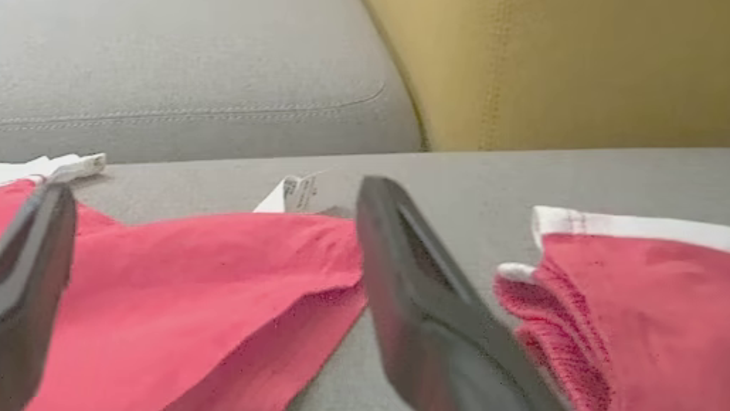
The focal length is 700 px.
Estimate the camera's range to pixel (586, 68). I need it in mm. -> 552 mm
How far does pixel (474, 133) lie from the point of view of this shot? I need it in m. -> 0.610 m
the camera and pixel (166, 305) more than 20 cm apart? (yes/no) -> yes
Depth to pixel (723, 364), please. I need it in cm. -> 24.0 cm
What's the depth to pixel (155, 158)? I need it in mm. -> 588 mm
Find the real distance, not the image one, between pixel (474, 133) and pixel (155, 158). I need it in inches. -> 10.6 in
